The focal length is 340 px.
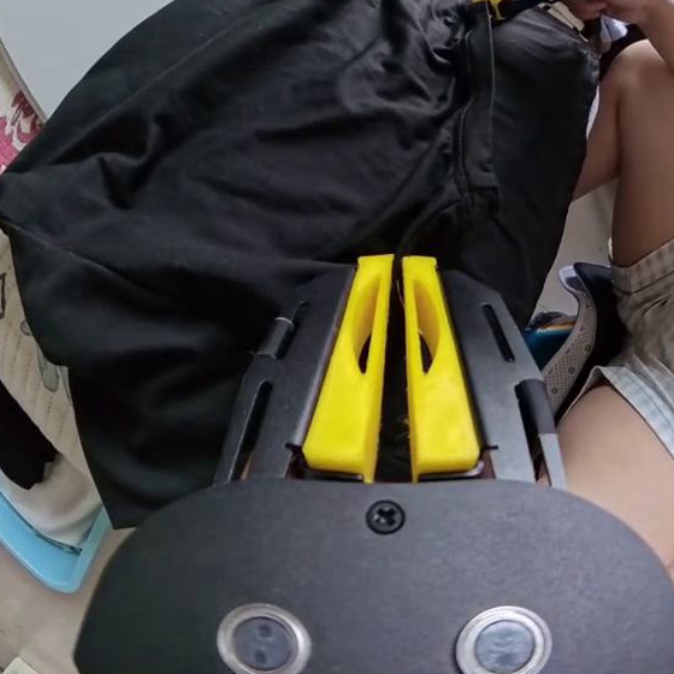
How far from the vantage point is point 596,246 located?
768 millimetres

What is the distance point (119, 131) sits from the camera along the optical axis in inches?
5.57

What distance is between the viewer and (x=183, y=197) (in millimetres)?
156

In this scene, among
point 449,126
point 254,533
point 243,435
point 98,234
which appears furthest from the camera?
point 449,126

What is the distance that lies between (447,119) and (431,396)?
0.190m

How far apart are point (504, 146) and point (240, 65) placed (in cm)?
18.3

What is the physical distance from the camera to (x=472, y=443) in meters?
0.066

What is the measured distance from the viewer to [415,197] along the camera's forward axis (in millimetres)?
171

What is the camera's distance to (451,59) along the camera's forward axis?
7.12 inches

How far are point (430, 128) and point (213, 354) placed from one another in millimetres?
179

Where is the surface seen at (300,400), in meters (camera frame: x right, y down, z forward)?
(-0.008, 0.014, 0.078)

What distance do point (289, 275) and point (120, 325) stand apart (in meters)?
0.082

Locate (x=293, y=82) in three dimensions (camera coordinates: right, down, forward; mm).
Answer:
(-33, -151, 166)

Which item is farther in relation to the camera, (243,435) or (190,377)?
(190,377)

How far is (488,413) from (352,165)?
0.493 ft

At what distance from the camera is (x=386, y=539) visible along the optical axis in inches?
2.03

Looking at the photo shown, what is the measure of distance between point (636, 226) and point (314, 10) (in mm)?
453

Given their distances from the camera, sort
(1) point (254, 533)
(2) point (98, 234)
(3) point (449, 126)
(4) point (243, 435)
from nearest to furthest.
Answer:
(1) point (254, 533)
(4) point (243, 435)
(2) point (98, 234)
(3) point (449, 126)

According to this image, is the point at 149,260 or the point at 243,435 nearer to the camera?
the point at 243,435

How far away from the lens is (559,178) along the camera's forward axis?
0.202 metres

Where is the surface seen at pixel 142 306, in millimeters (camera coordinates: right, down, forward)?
(-91, -10, 146)

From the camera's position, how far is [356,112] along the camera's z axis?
170 millimetres
